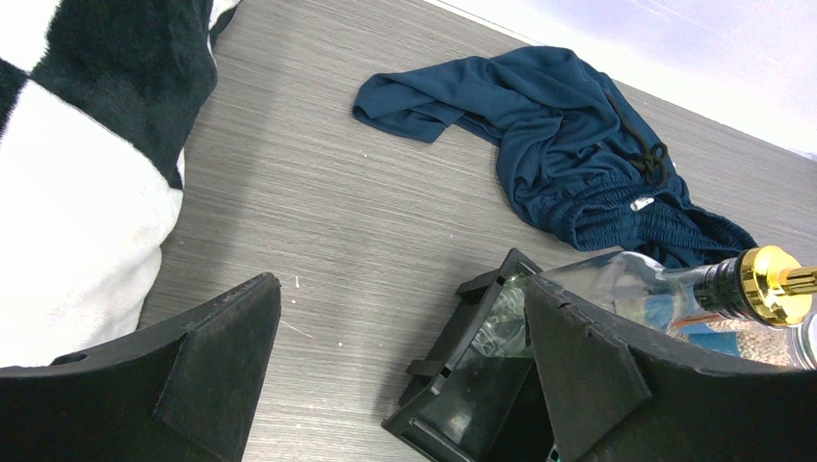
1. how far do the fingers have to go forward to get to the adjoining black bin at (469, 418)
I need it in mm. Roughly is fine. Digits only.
34
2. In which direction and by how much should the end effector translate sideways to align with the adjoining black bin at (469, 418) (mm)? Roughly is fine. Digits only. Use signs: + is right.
59
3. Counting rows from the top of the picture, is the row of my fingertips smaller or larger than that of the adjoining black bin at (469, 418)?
smaller
